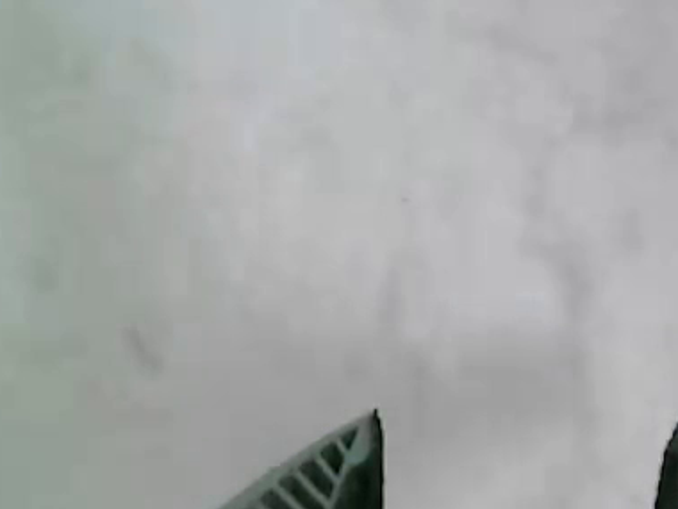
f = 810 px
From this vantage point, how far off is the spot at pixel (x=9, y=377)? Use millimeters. 159 millimeters.
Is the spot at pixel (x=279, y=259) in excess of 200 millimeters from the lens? No.
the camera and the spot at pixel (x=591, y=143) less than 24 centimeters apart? Yes.
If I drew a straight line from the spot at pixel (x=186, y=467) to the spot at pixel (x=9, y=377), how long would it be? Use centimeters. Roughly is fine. 4 centimeters.
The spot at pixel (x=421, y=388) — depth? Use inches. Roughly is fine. 5 inches.
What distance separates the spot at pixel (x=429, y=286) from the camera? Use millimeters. 137 millimeters.
